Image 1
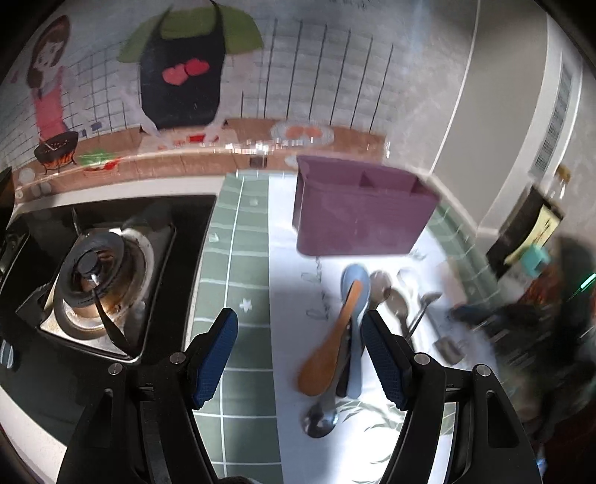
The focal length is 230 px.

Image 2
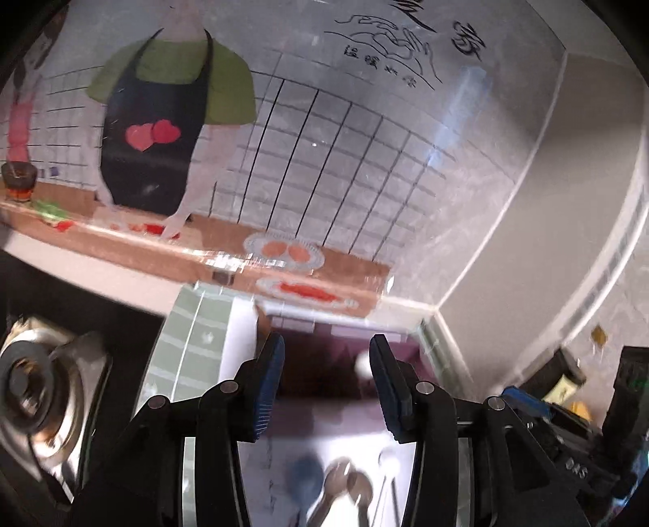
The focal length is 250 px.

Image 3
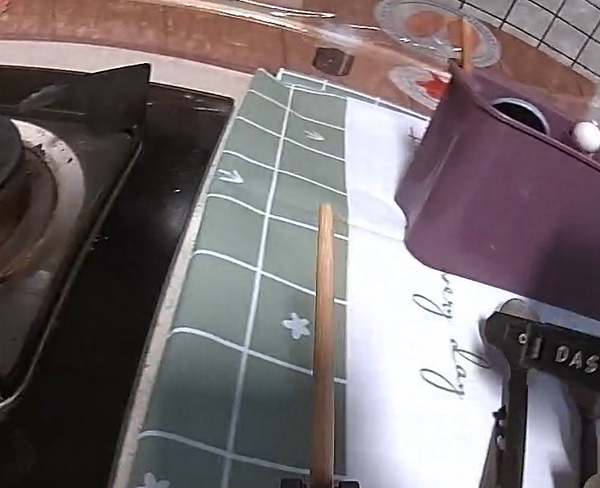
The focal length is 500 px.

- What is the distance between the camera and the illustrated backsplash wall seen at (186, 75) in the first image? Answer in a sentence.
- The illustrated backsplash wall seen at (186, 75) in the first image is at a depth of 26.7 centimeters.
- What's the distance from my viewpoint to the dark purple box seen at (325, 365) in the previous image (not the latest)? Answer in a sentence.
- Relative to the camera, the dark purple box seen at (325, 365) in the previous image (not the latest) sits at a depth of 25.3 centimeters.
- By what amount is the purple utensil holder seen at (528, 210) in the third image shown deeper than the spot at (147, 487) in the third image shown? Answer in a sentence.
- The range offset of the purple utensil holder seen at (528, 210) in the third image shown beyond the spot at (147, 487) in the third image shown is 11.2 centimeters.
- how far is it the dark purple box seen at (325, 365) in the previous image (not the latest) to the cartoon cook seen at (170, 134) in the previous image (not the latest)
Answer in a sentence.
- In the real scene, the dark purple box seen at (325, 365) in the previous image (not the latest) and the cartoon cook seen at (170, 134) in the previous image (not the latest) are separated by 32.6 centimeters, point to point.
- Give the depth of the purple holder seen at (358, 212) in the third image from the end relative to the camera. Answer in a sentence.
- The camera's distance to the purple holder seen at (358, 212) in the third image from the end comes out to 25.2 centimeters.
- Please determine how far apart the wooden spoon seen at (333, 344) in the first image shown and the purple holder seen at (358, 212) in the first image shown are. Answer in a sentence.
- As the crow flies, the wooden spoon seen at (333, 344) in the first image shown to the purple holder seen at (358, 212) in the first image shown is 14.6 centimeters.
